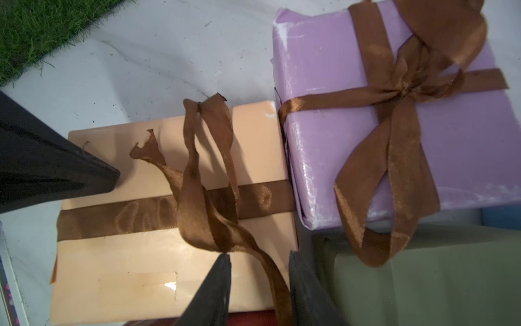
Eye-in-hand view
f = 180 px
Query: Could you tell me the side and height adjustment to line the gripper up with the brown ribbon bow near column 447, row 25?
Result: 103 millimeters to the right; 104 millimeters up.
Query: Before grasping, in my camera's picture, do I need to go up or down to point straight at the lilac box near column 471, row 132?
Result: Up.
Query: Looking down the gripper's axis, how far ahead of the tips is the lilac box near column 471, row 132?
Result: 39 millimeters.
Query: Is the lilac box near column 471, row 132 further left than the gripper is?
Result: No.
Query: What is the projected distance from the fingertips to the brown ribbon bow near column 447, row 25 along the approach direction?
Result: 57 millimeters.
